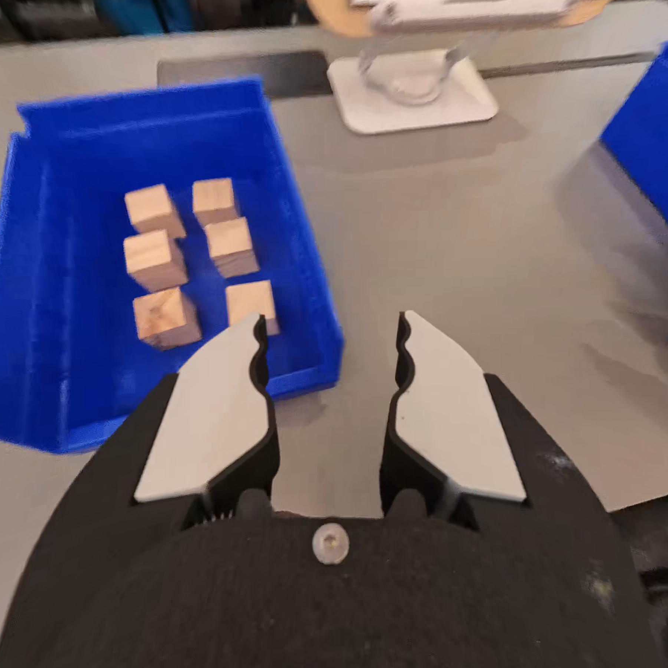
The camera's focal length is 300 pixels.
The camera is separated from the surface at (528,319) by 31.7 centimetres.
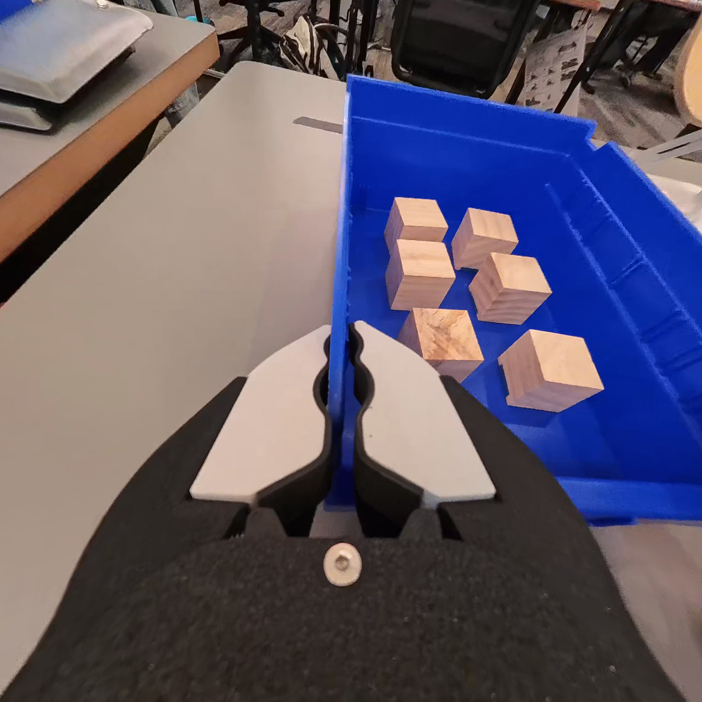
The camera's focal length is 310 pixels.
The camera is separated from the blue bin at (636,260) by 20.7 centimetres.
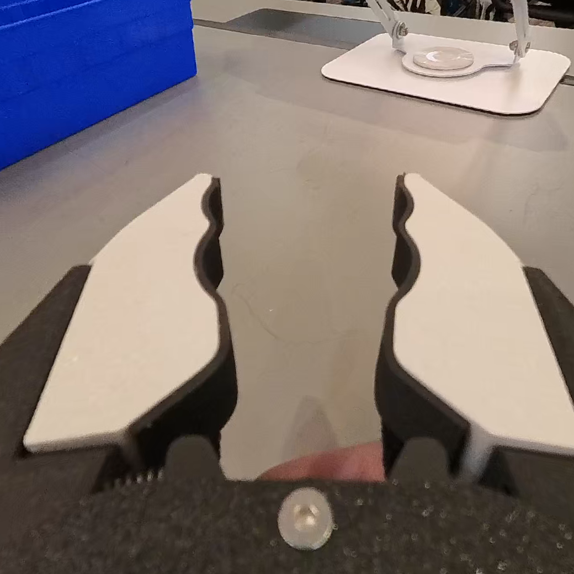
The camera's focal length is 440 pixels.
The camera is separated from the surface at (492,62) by 41.1 centimetres.
